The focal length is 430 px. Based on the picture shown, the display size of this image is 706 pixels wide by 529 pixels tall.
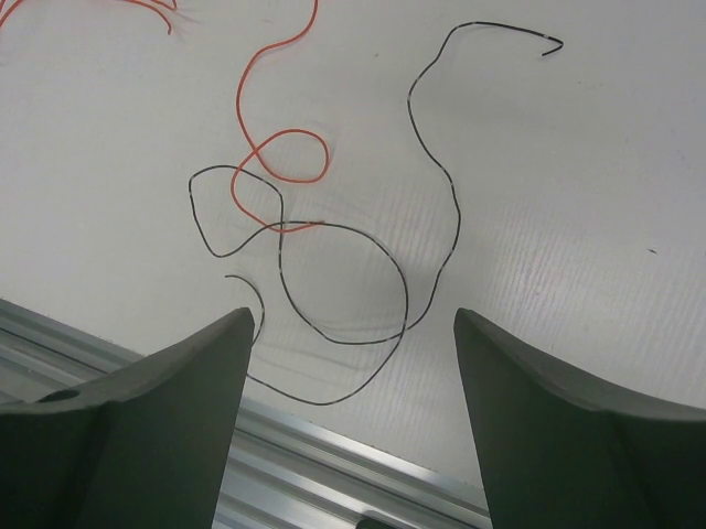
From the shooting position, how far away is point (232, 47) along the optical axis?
1.030 ft

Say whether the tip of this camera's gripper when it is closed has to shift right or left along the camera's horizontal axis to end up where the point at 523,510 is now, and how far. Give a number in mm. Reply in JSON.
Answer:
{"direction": "right", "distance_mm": 37}

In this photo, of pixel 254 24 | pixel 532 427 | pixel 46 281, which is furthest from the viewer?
pixel 46 281

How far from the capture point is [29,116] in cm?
35.5

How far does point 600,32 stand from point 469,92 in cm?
8.3

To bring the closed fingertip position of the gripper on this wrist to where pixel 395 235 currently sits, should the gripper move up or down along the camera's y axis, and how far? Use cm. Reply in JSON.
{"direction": "up", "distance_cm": 4.1}

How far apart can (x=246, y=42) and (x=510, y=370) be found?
307 millimetres

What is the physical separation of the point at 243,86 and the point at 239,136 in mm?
36

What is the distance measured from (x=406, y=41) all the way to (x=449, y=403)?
0.807ft

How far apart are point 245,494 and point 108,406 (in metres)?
0.306

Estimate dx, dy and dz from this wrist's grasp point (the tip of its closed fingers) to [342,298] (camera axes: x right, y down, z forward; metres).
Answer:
(-0.007, 0.002, 0.155)

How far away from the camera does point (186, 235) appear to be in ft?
1.079

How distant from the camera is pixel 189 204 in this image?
0.327m

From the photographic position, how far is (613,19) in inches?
10.18

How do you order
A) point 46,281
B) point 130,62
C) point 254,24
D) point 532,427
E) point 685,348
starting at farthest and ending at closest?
point 46,281 → point 130,62 → point 254,24 → point 685,348 → point 532,427

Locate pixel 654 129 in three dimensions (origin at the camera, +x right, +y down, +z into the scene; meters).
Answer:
(0.181, -0.085, 0.257)

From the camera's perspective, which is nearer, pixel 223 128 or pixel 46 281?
pixel 223 128

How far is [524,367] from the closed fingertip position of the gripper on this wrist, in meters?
0.069

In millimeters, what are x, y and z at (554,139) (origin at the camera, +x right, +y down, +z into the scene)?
(126, -83, 269)

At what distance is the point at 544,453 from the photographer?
80 millimetres

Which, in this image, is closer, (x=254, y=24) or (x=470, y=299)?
(x=470, y=299)

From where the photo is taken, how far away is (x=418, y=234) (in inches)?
11.44

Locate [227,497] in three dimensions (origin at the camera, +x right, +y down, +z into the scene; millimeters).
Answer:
(-98, 176, 330)

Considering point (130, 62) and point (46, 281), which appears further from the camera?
point (46, 281)

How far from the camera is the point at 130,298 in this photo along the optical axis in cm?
34.3

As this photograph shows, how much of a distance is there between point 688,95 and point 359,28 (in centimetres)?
20.8

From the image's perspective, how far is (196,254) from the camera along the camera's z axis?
1.075 feet
